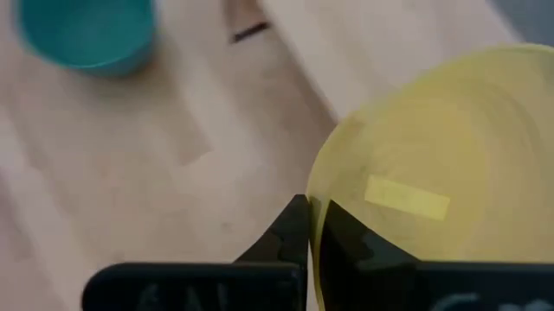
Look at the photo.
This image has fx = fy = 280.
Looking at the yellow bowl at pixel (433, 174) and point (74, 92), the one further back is point (74, 92).
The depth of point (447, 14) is 0.256 m.
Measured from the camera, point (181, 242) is 0.337 m away.
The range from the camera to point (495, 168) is 0.139 m.
